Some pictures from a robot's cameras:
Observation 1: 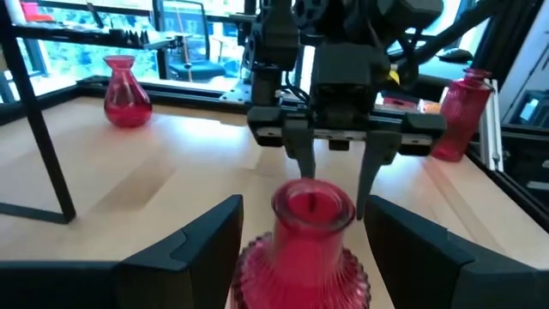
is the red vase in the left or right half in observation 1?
left
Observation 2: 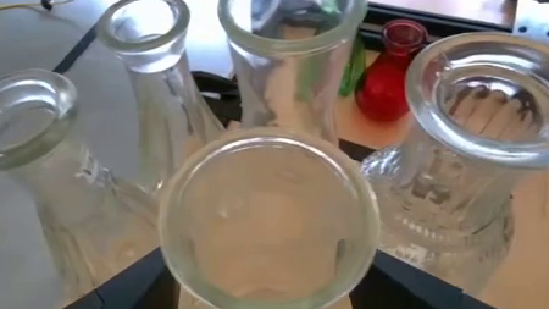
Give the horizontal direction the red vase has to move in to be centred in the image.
left
